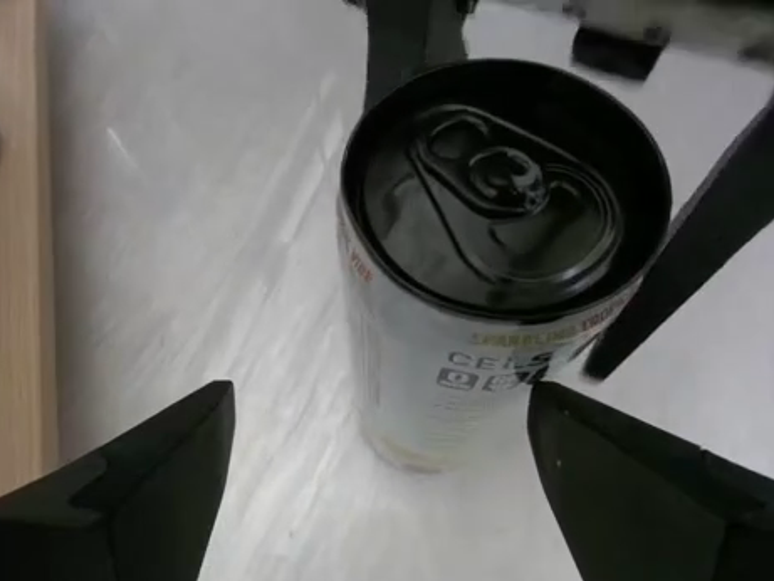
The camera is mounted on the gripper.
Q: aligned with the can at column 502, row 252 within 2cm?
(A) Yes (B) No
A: B
